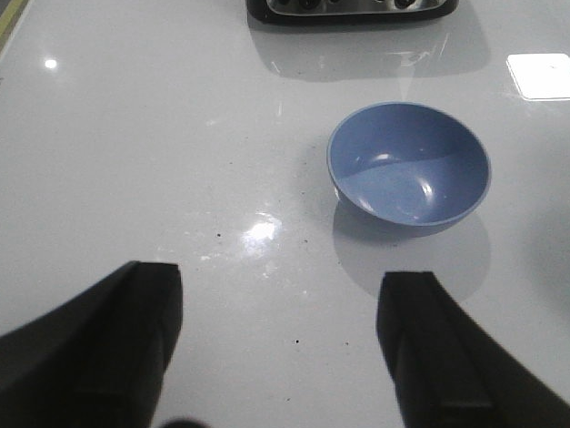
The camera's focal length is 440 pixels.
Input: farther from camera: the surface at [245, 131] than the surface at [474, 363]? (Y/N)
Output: Y
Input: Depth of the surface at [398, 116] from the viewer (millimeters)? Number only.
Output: 416
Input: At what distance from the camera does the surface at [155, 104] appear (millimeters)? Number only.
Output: 496
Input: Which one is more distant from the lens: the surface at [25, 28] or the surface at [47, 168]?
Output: surface at [25, 28]
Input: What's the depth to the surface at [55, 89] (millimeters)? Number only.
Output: 512
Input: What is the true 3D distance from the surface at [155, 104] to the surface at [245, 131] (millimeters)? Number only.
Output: 111
